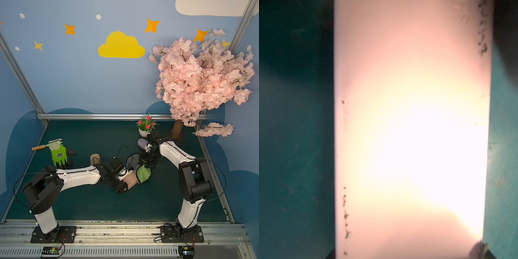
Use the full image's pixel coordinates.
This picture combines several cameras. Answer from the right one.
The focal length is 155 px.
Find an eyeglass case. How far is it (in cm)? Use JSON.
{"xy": [412, 143], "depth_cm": 7.1}
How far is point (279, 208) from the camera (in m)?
0.088
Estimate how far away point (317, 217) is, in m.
0.092
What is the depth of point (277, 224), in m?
0.089
